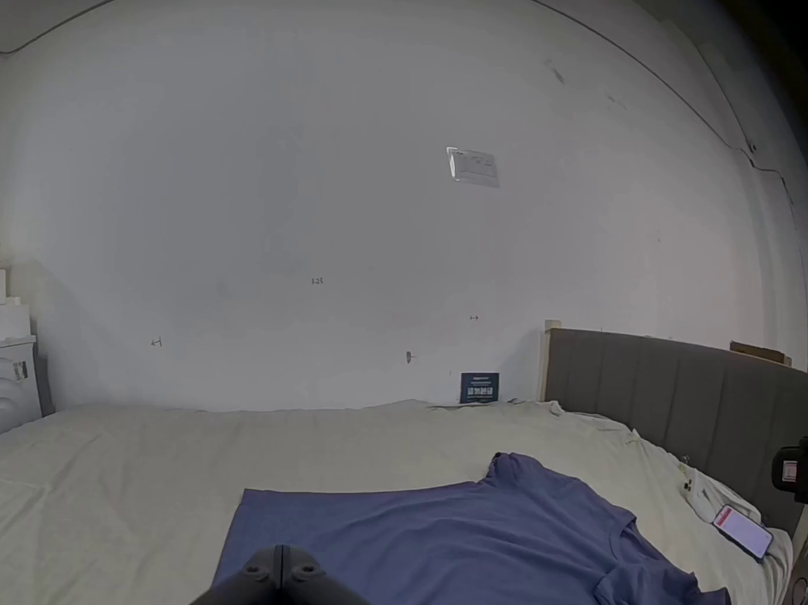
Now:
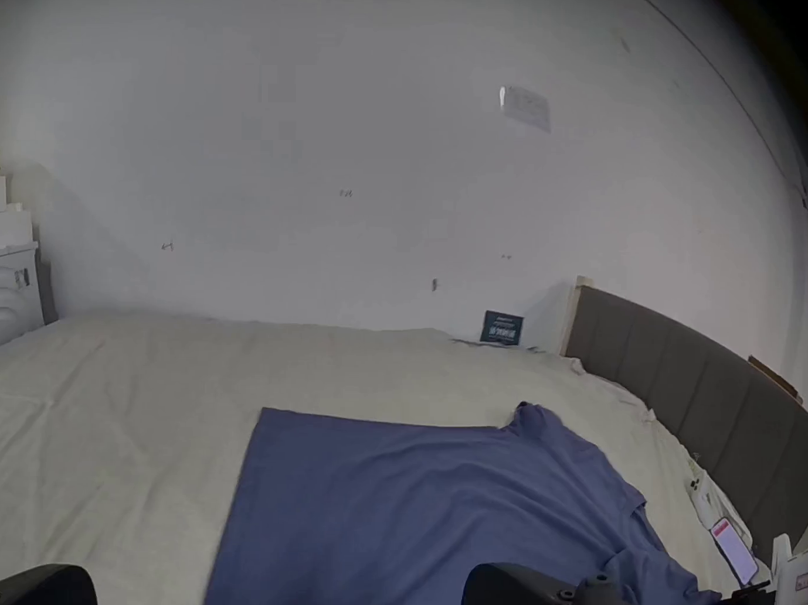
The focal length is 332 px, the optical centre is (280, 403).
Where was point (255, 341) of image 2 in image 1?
[241, 429]
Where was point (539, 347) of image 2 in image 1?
[518, 398]
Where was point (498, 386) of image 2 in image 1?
[475, 443]
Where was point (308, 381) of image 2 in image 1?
[289, 462]
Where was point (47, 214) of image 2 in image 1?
[43, 310]
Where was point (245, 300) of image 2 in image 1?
[231, 391]
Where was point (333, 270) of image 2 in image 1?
[311, 355]
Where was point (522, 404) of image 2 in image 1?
[497, 455]
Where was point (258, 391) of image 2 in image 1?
[243, 475]
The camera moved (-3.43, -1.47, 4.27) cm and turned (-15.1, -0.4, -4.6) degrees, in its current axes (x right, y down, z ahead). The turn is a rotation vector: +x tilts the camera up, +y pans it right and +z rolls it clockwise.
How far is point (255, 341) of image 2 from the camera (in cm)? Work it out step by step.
Same point in image 1: (241, 429)
Lens distortion: small
Corrected for the turn = (241, 429) rotated by (15.1, 0.4, 4.6) degrees = (244, 338)
Parallax in x = 244 - 255 = -11 px
Pixels from centre = 244 - 280 = -36 px
Depth = (focal length * move right - pixels from centre * move ahead) / parallax = (332 * (-3.43) - (-36) * 4.27) / (-11) = (-1138.76 - (-153.72)) / (-11) = -985.04 / (-11) = 89.5 cm
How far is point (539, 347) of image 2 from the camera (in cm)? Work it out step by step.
Same point in image 1: (518, 398)
Lens distortion: too large to triangulate
Depth ≈ 103.8 cm
